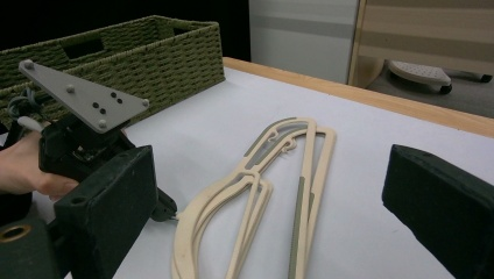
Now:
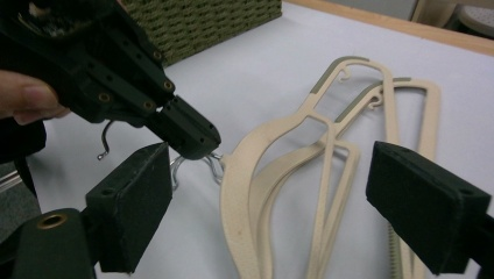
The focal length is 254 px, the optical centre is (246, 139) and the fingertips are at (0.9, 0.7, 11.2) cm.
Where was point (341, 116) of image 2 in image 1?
[260, 160]
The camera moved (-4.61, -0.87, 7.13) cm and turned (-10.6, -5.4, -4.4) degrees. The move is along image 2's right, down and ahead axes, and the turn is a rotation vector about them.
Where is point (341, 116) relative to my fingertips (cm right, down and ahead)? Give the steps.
In image 1: (260, 160)
Lens distortion: small
Corrected for the turn = (260, 160) rotated by (10.6, 5.4, 4.4) degrees = (284, 115)
Parallax in x = 284 − 341 = -57 px
Pixels from centre = 284 − 246 = 38 px
Depth = (focal length × move right − pixels from centre × move ahead) / parallax = (254 × (-4.61) − 38 × 7.13) / (-57) = (-1170.94 − 270.94) / (-57) = -1441.88 / (-57) = 25.3 cm
Right of the camera = (x − centre x) × depth / focal length = (341 − 246) × 25.3 / 254 = 9.5 cm
Down from the camera = (y − centre y) × depth / focal length = (116 − 139) × 25.3 / 254 = -2.3 cm
From the fingertips = (right, down, depth) − fingertips = (9.5, -2.3, 25.3) − (0.9, 0.7, 11.2) = (8.6, -3.0, 14.1) cm
Between the fingers? no
